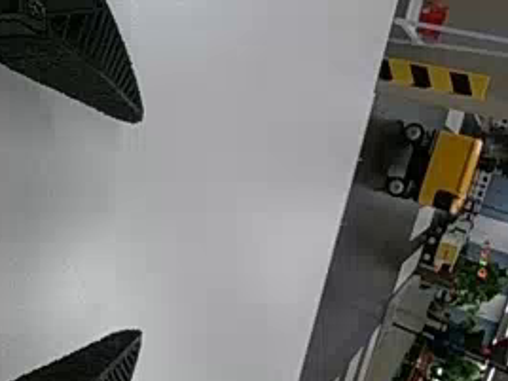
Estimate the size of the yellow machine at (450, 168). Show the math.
Actual size ≈ 69.2 cm
Endpoints: (438, 207), (462, 135)
Size in the image = sqrt((462 - 438)^2 + (207 - 135)^2) = 76 px
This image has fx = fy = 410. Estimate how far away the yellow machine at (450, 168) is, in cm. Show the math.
Distance from the camera = focal length * actual size / size in the image = 410 * 69.2 / 76 = 373.3 cm
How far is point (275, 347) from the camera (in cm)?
48.3
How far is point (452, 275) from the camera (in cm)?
876.7
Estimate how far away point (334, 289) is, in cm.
359.1
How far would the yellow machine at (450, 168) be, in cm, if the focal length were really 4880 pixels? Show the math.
Distance from the camera = focal length * actual size / size in the image = 4880 * 69.2 / 76 = 4443.4 cm
